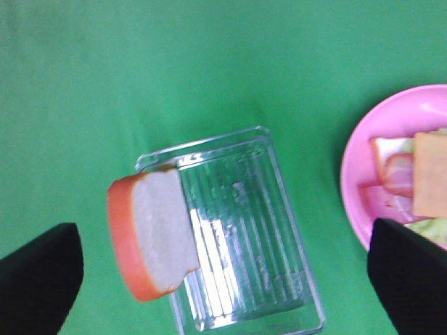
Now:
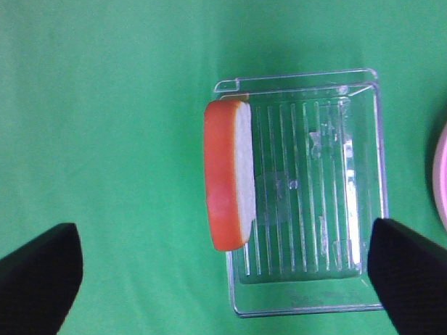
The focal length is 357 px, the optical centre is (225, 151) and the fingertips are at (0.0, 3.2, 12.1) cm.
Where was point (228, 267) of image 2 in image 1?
[176, 316]
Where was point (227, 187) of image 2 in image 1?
[130, 248]
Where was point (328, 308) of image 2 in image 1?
out of view
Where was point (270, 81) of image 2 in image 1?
[184, 149]
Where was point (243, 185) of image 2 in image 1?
[156, 241]
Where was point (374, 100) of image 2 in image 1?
[271, 150]
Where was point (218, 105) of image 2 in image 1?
[122, 181]
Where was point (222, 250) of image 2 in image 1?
[144, 301]
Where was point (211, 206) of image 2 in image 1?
[121, 265]
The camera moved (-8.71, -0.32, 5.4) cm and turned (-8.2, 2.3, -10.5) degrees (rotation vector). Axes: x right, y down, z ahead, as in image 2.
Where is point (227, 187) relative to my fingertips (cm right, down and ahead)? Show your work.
In image 1: (130, 248)
Lens distortion: small
Without the rotation = (130, 248) rotated by (8.2, -2.3, 10.5) degrees = (106, 176)
Shift in x = 106 - 227 = -121 px
Pixels from centre = 106 - 225 = -119 px
Depth = (focal length * move right - pixels from centre * move ahead) / shift = (357 * (-8.71) - (-119) * 5.4) / (-121) = (-3109.47 - (-642.6)) / (-121) = -2466.87 / (-121) = 20.4 cm
Right of the camera = (x - centre x) * depth / focal length = (227 - 225) * 20.4 / 357 = 0.1 cm
Down from the camera = (y - centre y) * depth / focal length = (187 - 151) * 20.4 / 357 = 2.1 cm
From the fingertips = (right, down, depth) - fingertips = (0.1, 2.1, 20.4) - (0.0, 3.2, 12.1) = (0.1, -1.1, 8.3) cm
Between the fingers? no
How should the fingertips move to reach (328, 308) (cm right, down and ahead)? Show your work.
In image 1: out of view, so can't triangulate
Depth: about 30.0 cm
Right of the camera = (x - centre x) * depth / focal length = (328 - 225) * 30.0 / 357 = 8.7 cm
Down from the camera = (y - centre y) * depth / focal length = (308 - 151) * 30.0 / 357 = 13.2 cm
From the fingertips = (right, down, depth) - fingertips = (8.7, 13.2, 30.0) - (0.0, 3.2, 12.1) = (8.7, 10.0, 17.9) cm
Between the fingers? no
